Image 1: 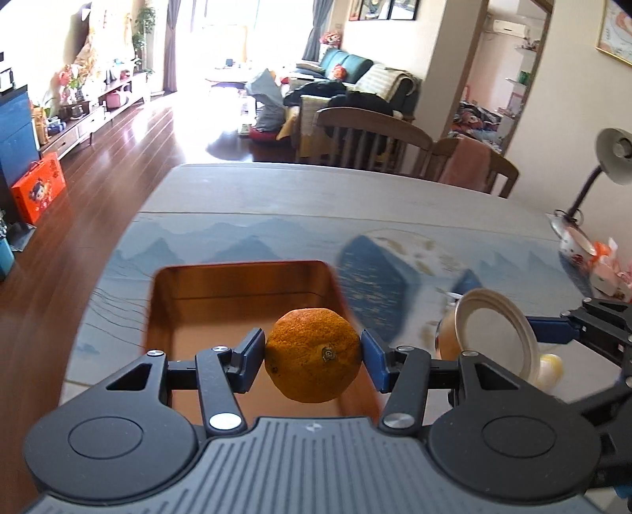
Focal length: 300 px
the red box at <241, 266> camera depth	288 mm.
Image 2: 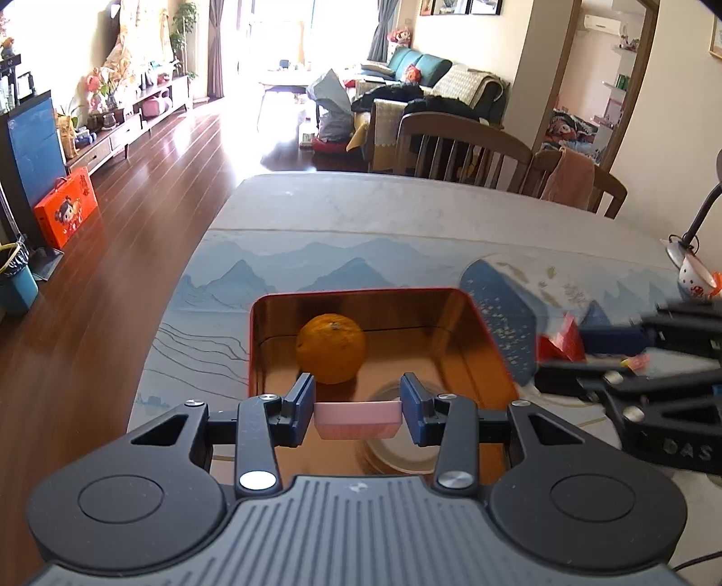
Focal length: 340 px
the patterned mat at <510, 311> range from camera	367 mm.
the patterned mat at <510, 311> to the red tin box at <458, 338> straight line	112 mm.
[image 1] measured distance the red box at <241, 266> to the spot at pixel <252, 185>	270 mm.
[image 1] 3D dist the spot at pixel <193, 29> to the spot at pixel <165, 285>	4922 mm.
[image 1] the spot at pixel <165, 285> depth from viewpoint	277 mm.
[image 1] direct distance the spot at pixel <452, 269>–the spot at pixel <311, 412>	320 mm.
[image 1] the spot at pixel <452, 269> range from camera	437 mm.
